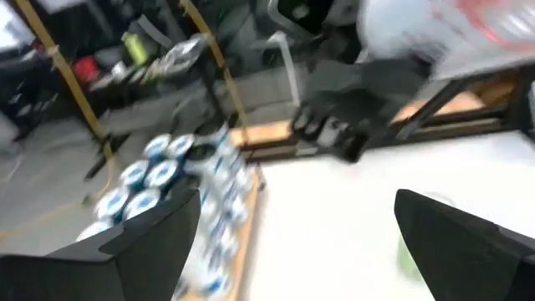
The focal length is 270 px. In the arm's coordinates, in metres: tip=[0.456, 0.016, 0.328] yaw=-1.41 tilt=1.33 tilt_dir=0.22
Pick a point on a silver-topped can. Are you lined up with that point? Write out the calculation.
Silver-topped can: at (132, 176)
Where the gripper would land if lowered straight down: below the picture
Error right in the picture ≈ -0.280 m
Error up in the picture ≈ 0.264 m
Picture right, in the arm's axes = (cos(yaw), sin(yaw)) = (cos(-1.41), sin(-1.41)) = (0.160, -0.987)
Picture up, in the arm's axes = (-sin(yaw), cos(yaw)) = (0.987, 0.160)
Move = error right × picture right + error up × picture up = -0.280 × (0.160, -0.987) + 0.264 × (0.987, 0.160) = (0.216, 0.319) m
New position = tip + move = (0.456, 0.016) + (0.216, 0.319) = (0.672, 0.335) m
Length of the move = √(0.216² + 0.319²) = 0.385 m
Lined up (within 0.02 m)? 0.385 ≥ 0.02, so no
